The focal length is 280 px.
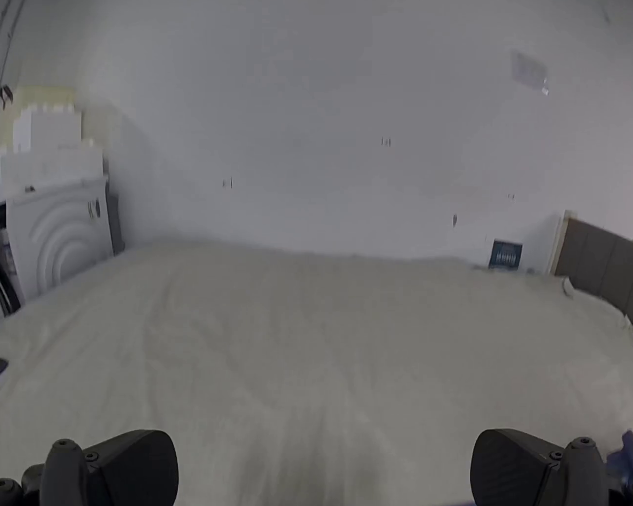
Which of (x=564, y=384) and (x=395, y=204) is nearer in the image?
(x=564, y=384)

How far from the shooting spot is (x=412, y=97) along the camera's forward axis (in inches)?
39.44

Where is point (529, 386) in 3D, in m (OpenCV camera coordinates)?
(0.405, 0.237, 0.380)

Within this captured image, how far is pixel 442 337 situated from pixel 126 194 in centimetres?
147.6

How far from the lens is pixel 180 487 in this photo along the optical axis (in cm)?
21.4

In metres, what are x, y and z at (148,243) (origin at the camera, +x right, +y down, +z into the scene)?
(-0.757, -0.068, 1.124)

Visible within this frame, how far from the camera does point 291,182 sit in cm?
113.8

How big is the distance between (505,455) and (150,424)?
1.360 ft

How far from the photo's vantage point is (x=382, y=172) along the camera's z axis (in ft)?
3.606

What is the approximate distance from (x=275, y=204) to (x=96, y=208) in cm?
83.1

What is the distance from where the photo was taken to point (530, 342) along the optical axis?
0.513 meters

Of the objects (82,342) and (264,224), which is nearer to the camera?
(82,342)

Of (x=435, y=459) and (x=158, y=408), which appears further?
(x=158, y=408)

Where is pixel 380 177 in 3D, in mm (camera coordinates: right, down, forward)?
(259, -313, 1106)

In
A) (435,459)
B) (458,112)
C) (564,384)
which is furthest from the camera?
(458,112)

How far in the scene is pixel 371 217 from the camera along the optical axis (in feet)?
3.782

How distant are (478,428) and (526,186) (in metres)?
1.199

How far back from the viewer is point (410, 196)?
111.7 centimetres

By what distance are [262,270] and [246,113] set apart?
686 millimetres

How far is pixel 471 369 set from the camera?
0.440 m

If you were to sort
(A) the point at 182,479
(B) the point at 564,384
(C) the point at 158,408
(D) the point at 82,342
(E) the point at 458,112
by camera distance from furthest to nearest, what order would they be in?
(E) the point at 458,112 > (D) the point at 82,342 > (B) the point at 564,384 > (C) the point at 158,408 > (A) the point at 182,479

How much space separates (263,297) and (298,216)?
561mm

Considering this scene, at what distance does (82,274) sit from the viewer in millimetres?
763
